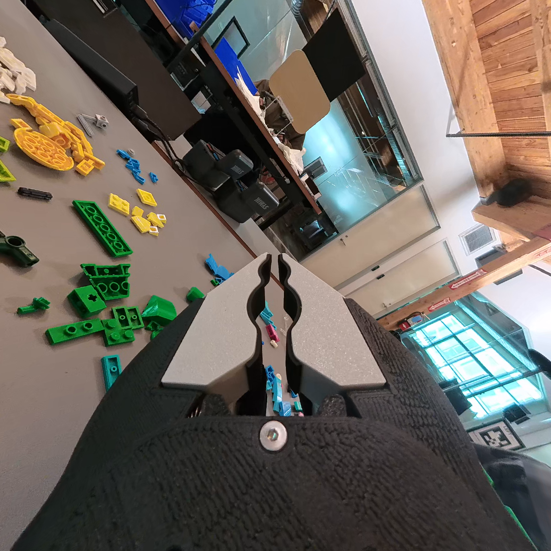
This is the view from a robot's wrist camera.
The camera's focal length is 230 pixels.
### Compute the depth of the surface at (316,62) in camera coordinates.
47.8 inches

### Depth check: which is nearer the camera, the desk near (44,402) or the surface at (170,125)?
the desk near (44,402)

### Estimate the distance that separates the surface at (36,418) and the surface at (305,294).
4.9 inches

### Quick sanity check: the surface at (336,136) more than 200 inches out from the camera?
no

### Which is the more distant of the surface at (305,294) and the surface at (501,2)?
the surface at (501,2)

